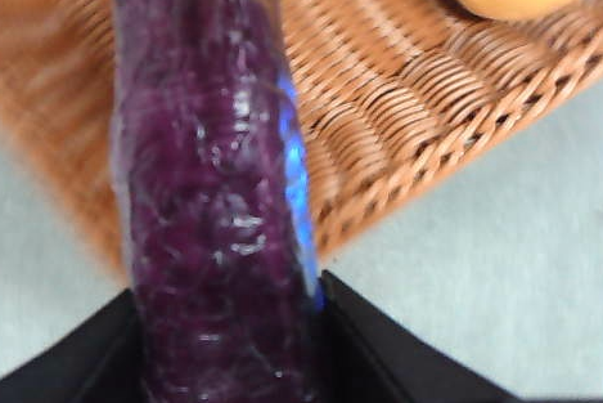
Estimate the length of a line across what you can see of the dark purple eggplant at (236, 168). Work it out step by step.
Physical span ≈ 3.3 cm
Edges: (115, 183), (305, 161)
Span in pixels = √((305 - 115)² + (183 - 161)²) = 191 px
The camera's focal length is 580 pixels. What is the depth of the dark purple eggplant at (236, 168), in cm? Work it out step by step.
Distance from the camera = focal length · physical span / span in pixels = 580 · 3.3 / 191 = 10.0 cm
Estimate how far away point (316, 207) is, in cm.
28.3
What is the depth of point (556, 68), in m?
0.246
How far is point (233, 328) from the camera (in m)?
0.096
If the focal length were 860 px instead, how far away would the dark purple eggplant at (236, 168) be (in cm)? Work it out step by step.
Distance from the camera = focal length · physical span / span in pixels = 860 · 3.3 / 191 = 14.9 cm
